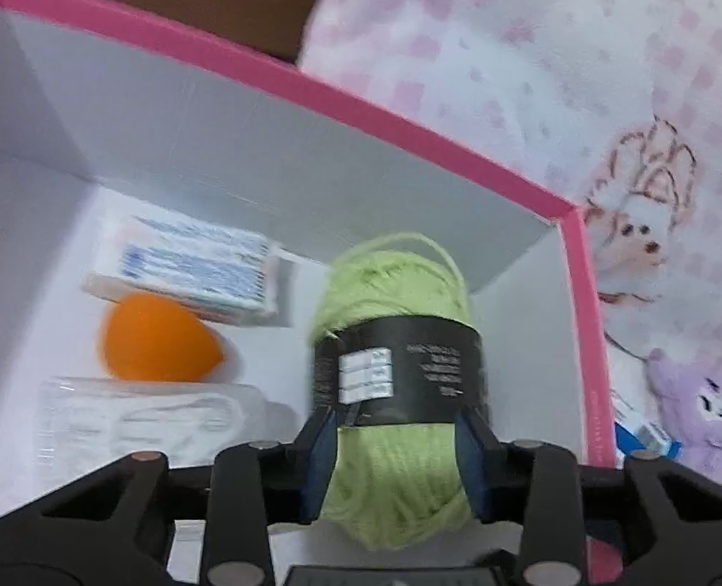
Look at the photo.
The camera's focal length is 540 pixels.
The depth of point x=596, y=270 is 310 millimeters.
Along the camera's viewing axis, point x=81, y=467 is 172 millimeters out.
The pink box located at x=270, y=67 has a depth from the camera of 197 millimeters.
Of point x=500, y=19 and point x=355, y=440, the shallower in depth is point x=355, y=440.
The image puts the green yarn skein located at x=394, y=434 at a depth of 192 millimeters.
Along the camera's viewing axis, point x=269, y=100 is 210 millimeters out.
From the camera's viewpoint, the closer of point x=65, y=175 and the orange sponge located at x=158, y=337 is the orange sponge located at x=158, y=337.
